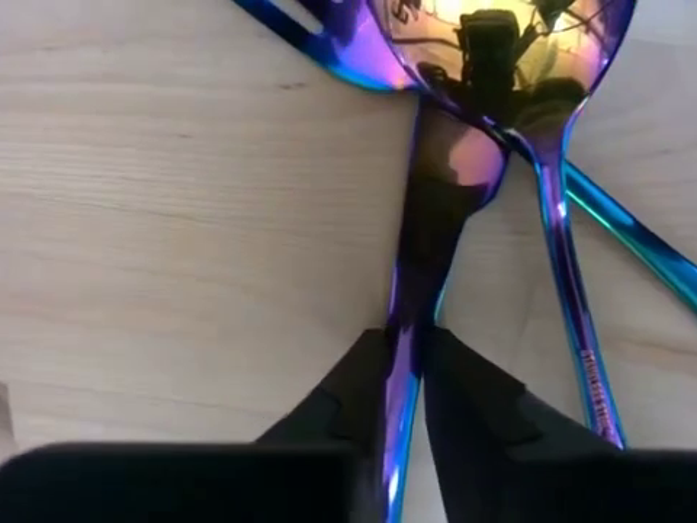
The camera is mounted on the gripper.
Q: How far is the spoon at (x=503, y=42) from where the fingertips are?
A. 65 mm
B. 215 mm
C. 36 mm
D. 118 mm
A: A. 65 mm
